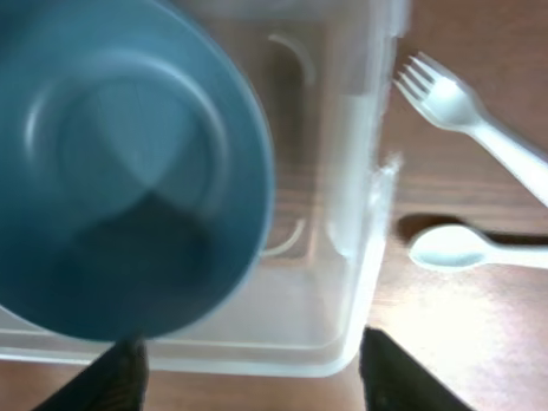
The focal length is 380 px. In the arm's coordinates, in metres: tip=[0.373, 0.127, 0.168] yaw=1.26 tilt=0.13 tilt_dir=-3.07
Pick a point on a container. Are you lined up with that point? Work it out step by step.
Container: at (310, 47)
Where the gripper would land: (254, 226)
Gap right in the image ≈ 0.030 m
Gap up in the image ≈ 0.085 m
Image right, in the arm's axes = (cos(yaw), sin(yaw)) = (cos(1.26), sin(1.26)) = (0.306, 0.952)
Image up, in the arm's axes = (-sin(yaw), cos(yaw)) = (-0.952, 0.306)
Move = gap right × image right + gap up × image up = 0.030 × (0.306, 0.952) + 0.085 × (-0.952, 0.306) = (-0.072, 0.055) m
Target = tip + move = (0.373, 0.127) + (-0.072, 0.055) = (0.301, 0.182) m
Distance to move = √((-0.072)² + 0.055²) = 0.091 m
Lined up (within 0.02 m)? 0.091 ≥ 0.02, so no
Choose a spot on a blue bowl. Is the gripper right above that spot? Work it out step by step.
Blue bowl: at (89, 143)
Where the gripper would land: (254, 226)
Gap right in the image ≈ -0.104 m
Gap up in the image ≈ 0.030 m
Image right, in the arm's axes = (cos(yaw), sin(yaw)) = (cos(1.26), sin(1.26)) = (0.306, 0.952)
Image up, in the arm's axes = (-sin(yaw), cos(yaw)) = (-0.952, 0.306)
Move = gap right × image right + gap up × image up = -0.104 × (0.306, 0.952) + 0.030 × (-0.952, 0.306) = (-0.060, -0.090) m
Target = tip + move = (0.373, 0.127) + (-0.060, -0.090) = (0.313, 0.037) m
Distance to move = √((-0.060)² + (-0.090)²) = 0.108 m
Lined up (within 0.02 m)? 0.108 ≥ 0.02, so no
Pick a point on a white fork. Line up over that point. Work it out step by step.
White fork: at (441, 96)
Where the gripper would land: (254, 226)
Gap right in the image ≈ 0.112 m
Gap up in the image ≈ 0.058 m
Image right, in the arm's axes = (cos(yaw), sin(yaw)) = (cos(1.26), sin(1.26)) = (0.306, 0.952)
Image up, in the arm's axes = (-sin(yaw), cos(yaw)) = (-0.952, 0.306)
Move = gap right × image right + gap up × image up = 0.112 × (0.306, 0.952) + 0.058 × (-0.952, 0.306) = (-0.021, 0.124) m
Target = tip + move = (0.373, 0.127) + (-0.021, 0.124) = (0.352, 0.251) m
Distance to move = √((-0.021)² + 0.124²) = 0.126 m
Lined up before the move (within 0.02 m)? 0.126 ≥ 0.02, so no
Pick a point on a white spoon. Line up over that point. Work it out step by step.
White spoon: at (451, 248)
Where the gripper would land: (254, 226)
Gap right in the image ≈ 0.137 m
Gap up in the image ≈ -0.044 m
Image right, in the arm's axes = (cos(yaw), sin(yaw)) = (cos(1.26), sin(1.26)) = (0.306, 0.952)
Image up, in the arm's axes = (-sin(yaw), cos(yaw)) = (-0.952, 0.306)
Move = gap right × image right + gap up × image up = 0.137 × (0.306, 0.952) + (-0.044) × (-0.952, 0.306) = (0.084, 0.117) m
Target = tip + move = (0.373, 0.127) + (0.084, 0.117) = (0.457, 0.244) m
Distance to move = √(0.084² + 0.117²) = 0.144 m
Lined up before the move (within 0.02 m)? 0.144 ≥ 0.02, so no
